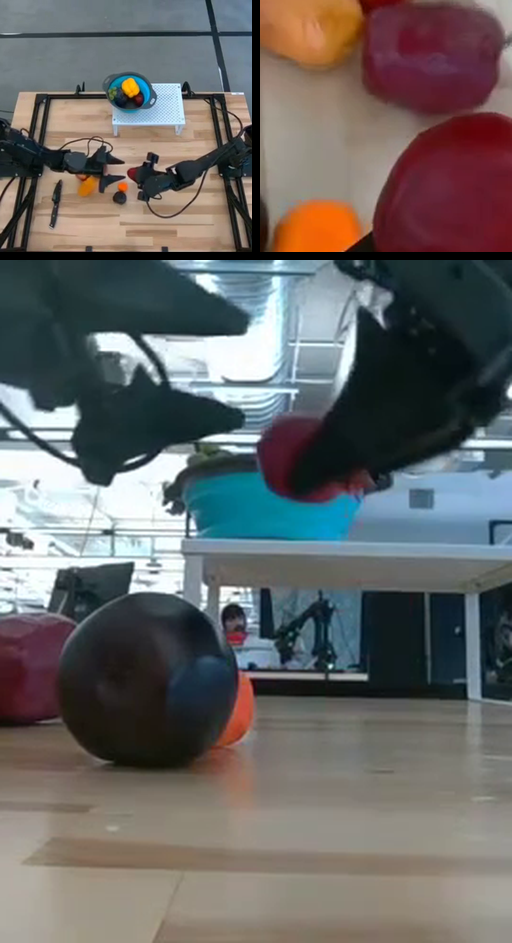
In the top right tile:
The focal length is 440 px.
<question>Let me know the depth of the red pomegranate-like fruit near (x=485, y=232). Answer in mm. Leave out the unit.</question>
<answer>71</answer>
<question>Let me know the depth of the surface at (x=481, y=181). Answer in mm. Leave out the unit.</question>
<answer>73</answer>
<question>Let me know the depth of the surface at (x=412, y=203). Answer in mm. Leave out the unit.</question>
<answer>75</answer>
